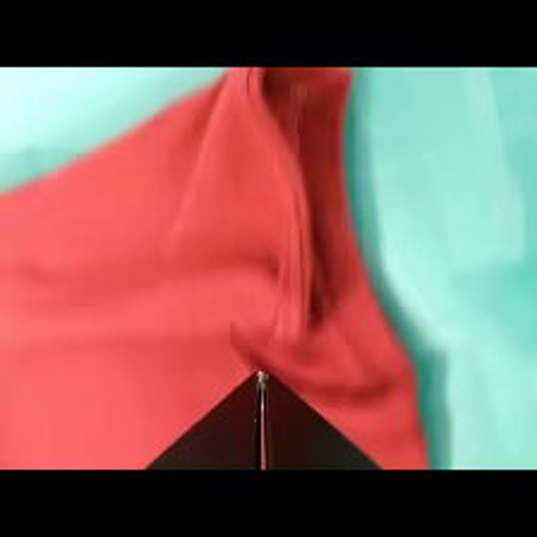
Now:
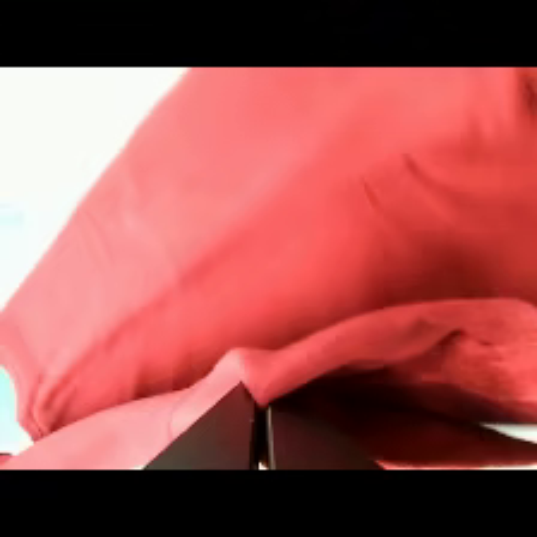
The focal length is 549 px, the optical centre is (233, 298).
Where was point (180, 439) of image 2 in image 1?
on the gripper
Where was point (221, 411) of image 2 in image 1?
on the gripper
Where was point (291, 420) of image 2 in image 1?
on the gripper
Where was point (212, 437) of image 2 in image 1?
on the gripper
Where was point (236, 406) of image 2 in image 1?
on the gripper
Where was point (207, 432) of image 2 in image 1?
on the gripper
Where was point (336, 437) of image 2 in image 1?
on the gripper
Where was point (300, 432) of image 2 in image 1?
on the gripper
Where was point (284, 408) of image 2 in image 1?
on the gripper
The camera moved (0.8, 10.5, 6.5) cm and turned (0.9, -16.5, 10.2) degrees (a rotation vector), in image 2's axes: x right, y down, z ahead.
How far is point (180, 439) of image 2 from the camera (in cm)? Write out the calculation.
In image 1: it moves with the camera, so can't triangulate
Estimated depth ~ 11.7 cm
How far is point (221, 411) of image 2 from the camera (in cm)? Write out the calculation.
In image 1: it moves with the camera, so can't triangulate
Estimated depth ~ 13.2 cm
